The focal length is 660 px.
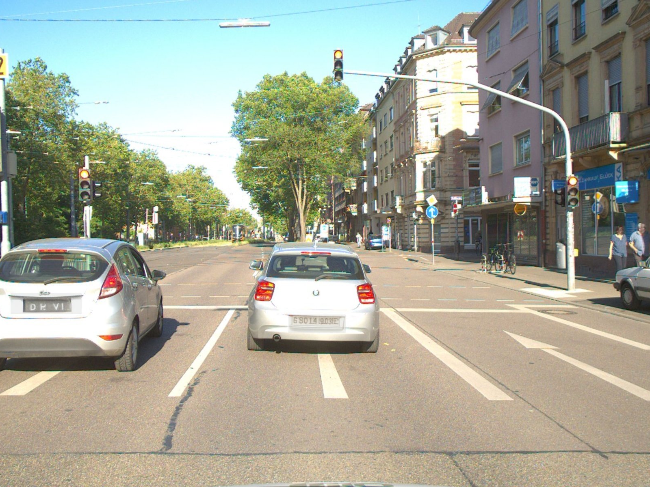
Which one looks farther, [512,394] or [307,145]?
[307,145]

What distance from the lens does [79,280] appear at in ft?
22.4

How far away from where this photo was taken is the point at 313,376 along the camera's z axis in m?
7.44

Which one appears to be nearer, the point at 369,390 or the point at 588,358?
the point at 369,390

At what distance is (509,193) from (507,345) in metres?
25.4

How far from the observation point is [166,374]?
727 cm

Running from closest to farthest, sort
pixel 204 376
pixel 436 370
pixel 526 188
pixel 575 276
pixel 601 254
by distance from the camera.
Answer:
pixel 204 376, pixel 436 370, pixel 575 276, pixel 601 254, pixel 526 188

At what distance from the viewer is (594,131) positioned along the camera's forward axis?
23.3m

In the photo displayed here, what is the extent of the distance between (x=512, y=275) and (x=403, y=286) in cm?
617

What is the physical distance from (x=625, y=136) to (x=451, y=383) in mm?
17925

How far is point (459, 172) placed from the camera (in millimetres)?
52673

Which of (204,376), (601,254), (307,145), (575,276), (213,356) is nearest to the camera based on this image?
(204,376)

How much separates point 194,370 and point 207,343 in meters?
1.82

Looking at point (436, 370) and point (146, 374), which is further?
point (436, 370)

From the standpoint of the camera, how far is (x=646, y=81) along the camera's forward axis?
21361 millimetres

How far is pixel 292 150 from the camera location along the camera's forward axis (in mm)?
65260

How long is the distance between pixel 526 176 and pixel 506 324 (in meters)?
18.7

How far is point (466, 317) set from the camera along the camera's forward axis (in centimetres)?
1279

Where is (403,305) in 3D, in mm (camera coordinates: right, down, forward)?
(1733, 1313, 14633)

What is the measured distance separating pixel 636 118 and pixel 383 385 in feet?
59.9

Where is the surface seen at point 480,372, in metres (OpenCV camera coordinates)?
(1.80, 1.43, 7.67)

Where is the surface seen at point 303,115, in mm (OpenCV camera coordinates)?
(-2087, -12036, 64232)

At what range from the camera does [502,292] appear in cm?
1832
